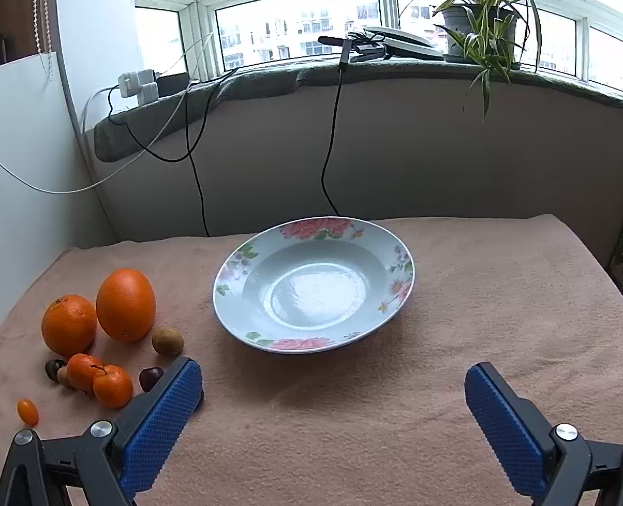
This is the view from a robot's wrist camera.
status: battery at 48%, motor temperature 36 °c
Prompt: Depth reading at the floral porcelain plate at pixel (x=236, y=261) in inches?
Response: 12.4 in

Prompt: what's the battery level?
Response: the battery is at 48%.

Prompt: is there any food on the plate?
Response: no, the plate is empty.

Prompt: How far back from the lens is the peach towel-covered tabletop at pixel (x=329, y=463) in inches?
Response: 6.5 in

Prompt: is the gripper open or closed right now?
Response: it's open, with the two fingers spread wide apart.

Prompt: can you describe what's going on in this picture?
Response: a white plate with a flower pattern sits on a surface covered in pinkish-brown cloth, with a group of orange and dark round fruits to its left. two gripper fingers with blue pads reach in from the bottom. behind it all there's a window ledge with cables and a potted plant.

